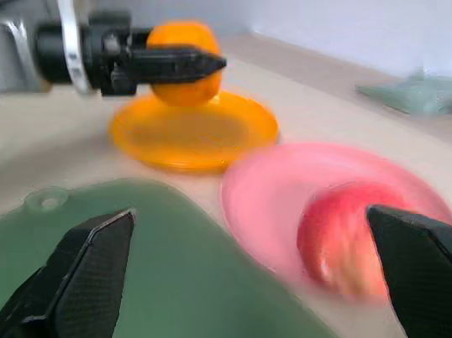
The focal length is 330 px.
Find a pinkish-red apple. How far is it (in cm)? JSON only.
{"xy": [334, 240], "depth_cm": 21.4}
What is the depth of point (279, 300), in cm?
22.3
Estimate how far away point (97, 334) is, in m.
0.07
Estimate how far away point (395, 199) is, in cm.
22.5
